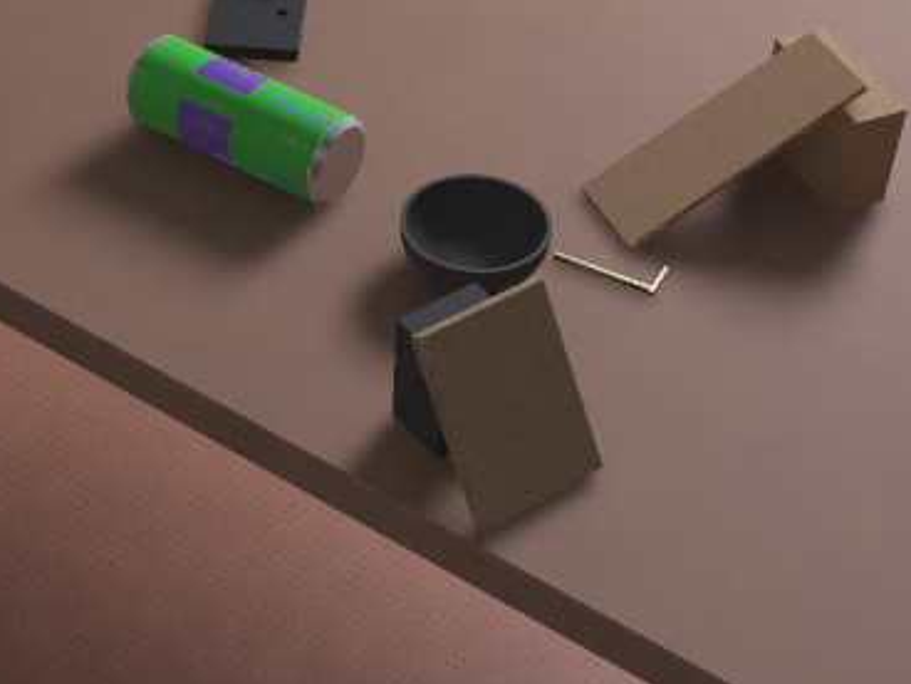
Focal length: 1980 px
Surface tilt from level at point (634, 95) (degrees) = 0
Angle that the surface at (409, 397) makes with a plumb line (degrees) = 0
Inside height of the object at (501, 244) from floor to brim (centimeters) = 3
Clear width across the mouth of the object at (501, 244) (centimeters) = 8
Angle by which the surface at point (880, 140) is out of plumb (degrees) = 0
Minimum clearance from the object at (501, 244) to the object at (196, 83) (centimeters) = 5
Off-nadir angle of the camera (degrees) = 47
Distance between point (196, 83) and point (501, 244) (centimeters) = 19
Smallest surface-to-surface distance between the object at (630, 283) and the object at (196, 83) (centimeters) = 12
